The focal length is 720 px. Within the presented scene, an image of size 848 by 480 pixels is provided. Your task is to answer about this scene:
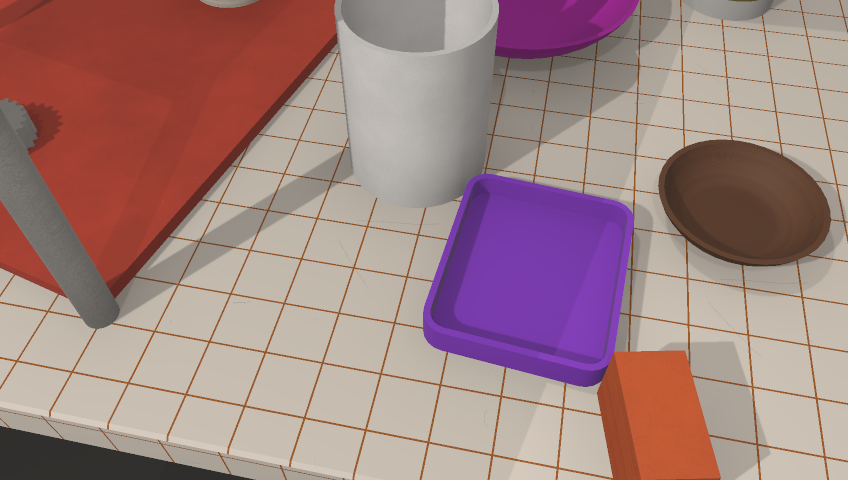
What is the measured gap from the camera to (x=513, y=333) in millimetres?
339

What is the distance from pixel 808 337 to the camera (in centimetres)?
34.1

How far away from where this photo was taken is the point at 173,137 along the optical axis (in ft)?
1.35

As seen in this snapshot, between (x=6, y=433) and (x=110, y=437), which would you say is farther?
(x=6, y=433)

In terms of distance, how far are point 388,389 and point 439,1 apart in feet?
0.65

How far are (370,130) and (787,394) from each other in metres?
0.23

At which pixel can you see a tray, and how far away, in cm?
(532, 279), 35.8 cm

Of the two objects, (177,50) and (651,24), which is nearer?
(177,50)

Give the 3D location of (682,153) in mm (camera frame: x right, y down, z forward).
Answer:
(139, -46, 388)

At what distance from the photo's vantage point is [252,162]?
0.41 metres

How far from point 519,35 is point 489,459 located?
11.35 inches

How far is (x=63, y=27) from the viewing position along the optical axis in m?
0.47

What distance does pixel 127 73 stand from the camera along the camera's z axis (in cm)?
44.6

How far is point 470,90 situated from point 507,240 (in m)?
0.08

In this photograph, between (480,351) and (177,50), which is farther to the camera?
(177,50)

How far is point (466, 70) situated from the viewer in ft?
1.07

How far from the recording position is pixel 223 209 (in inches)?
15.33

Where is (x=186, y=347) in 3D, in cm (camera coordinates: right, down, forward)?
(-11.0, 5.0, 33.7)
